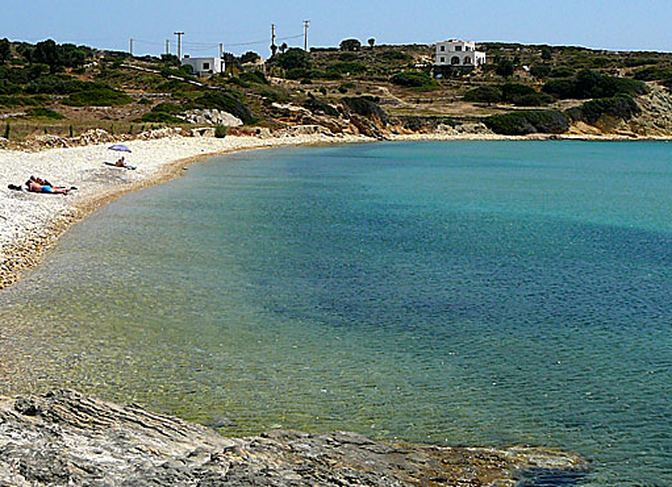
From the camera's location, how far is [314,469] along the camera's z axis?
6743 mm

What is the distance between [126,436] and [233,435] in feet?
3.55

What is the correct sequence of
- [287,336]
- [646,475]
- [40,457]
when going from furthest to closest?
[287,336], [646,475], [40,457]

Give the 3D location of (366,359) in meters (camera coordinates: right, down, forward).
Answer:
(0.34, 1.33, 10.52)

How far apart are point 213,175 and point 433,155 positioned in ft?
80.1

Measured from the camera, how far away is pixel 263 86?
3105 inches

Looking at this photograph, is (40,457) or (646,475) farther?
(646,475)

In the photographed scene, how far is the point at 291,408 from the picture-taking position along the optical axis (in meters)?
8.66

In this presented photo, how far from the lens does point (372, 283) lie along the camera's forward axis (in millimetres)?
15223

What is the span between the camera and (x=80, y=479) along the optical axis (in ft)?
19.4

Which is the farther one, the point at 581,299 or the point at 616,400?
the point at 581,299

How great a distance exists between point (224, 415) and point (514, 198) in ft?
81.9

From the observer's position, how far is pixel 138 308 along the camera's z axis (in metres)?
12.4

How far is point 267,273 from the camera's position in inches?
619

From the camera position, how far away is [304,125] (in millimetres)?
66996

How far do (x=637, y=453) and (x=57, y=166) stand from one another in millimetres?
25271

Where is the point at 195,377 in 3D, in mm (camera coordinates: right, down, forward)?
(-1475, 1398, 9482)

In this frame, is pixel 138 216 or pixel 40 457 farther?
pixel 138 216

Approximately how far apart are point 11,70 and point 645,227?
53230 mm

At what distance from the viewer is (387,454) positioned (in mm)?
7498

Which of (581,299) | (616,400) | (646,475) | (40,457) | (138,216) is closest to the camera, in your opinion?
(40,457)

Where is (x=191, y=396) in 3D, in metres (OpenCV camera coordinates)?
(-1.42, 1.50, 8.86)

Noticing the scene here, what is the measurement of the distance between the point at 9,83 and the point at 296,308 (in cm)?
5331
